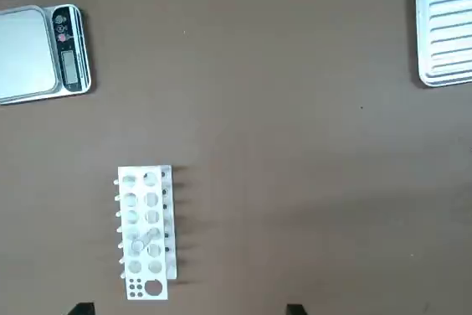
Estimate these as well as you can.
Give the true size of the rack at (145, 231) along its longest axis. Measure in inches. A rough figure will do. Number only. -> 9
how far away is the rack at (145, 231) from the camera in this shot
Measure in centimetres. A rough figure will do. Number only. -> 53
